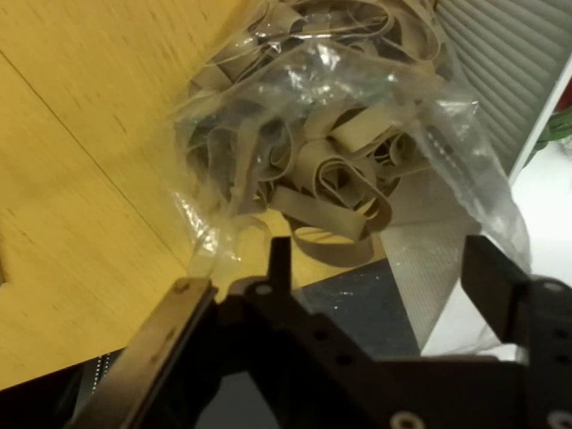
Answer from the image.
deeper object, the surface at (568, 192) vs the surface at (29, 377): The surface at (29, 377).
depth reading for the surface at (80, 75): 326 mm.
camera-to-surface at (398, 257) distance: 401 mm.
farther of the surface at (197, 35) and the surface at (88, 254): The surface at (88, 254).
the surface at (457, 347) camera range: 364 mm.
